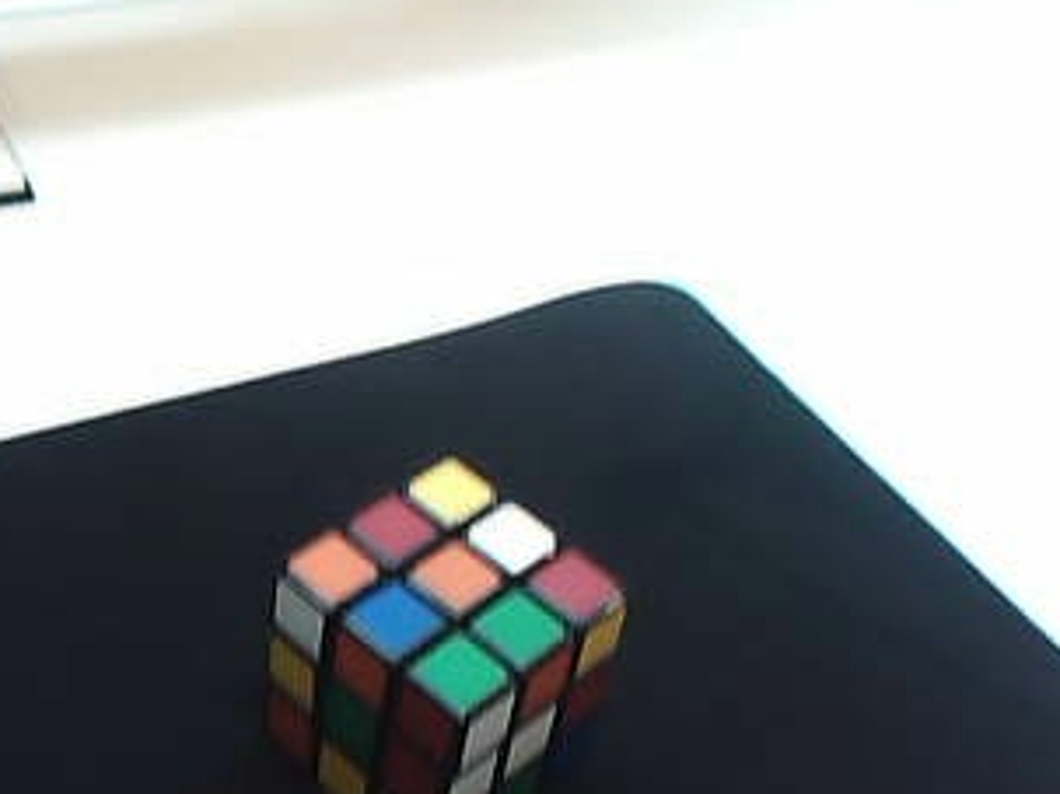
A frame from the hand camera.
Query: Any idea how wide the cube at (442, 645) is?
A) 3.0 inches B) 0.6 inches C) 1.8 inches D) 1.0 inches
Result: A) 3.0 inches
